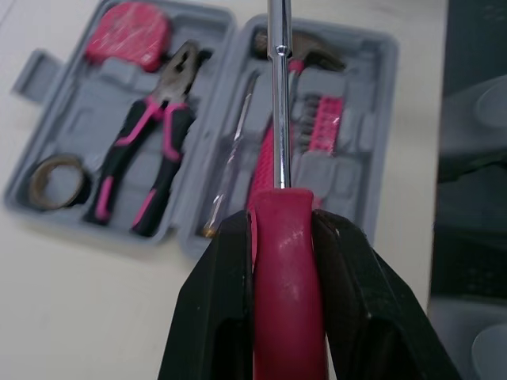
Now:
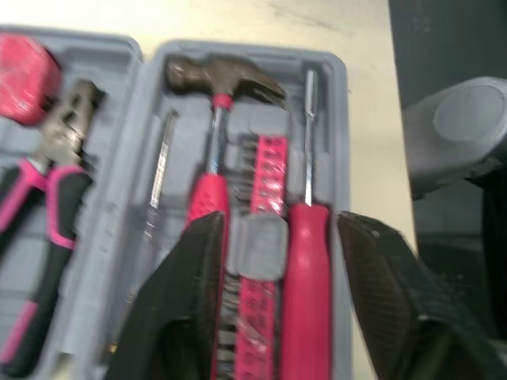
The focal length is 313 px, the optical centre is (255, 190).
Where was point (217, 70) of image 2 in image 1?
[295, 40]
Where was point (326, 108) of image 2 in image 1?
[377, 80]
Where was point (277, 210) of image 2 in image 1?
[329, 150]
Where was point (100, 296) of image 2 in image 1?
[197, 194]
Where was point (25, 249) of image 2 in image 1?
[146, 158]
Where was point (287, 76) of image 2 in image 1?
[349, 51]
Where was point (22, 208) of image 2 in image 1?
[145, 130]
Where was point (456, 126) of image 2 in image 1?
[496, 111]
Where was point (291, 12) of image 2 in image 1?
out of view
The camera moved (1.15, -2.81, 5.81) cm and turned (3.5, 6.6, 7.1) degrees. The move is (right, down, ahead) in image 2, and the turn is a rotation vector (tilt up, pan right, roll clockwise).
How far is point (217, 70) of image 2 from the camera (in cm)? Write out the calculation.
Match in image 1: (295, 40)
Lens distortion: small
Without the rotation = (295, 40) rotated by (-3.5, -6.6, -7.1) degrees = (241, 62)
Disparity in x = 241 - 217 = 24 px
Pixels from centre = 241 - 255 = -14 px
Depth = (focal length × move right - pixels from centre × move ahead) / disparity = (313 × 1.15 - (-14) × 5.81) / 24 = (359.95 - (-81.34)) / 24 = 441.29 / 24 = 18.4 cm
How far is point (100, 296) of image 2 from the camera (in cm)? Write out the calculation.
Match in image 1: (197, 194)
Lens distortion: small
Without the rotation = (197, 194) rotated by (-3.5, -6.6, -7.1) degrees = (161, 223)
Disparity in y = 223 - 296 = -73 px
Pixels from centre = 223 - 190 = 33 px
Depth = (focal length × move down - pixels from centre × move ahead) / disparity = (313 × (-2.81) - 33 × 5.81) / (-73) = (-879.53 - 191.73) / (-73) = -1071.26 / (-73) = 14.7 cm
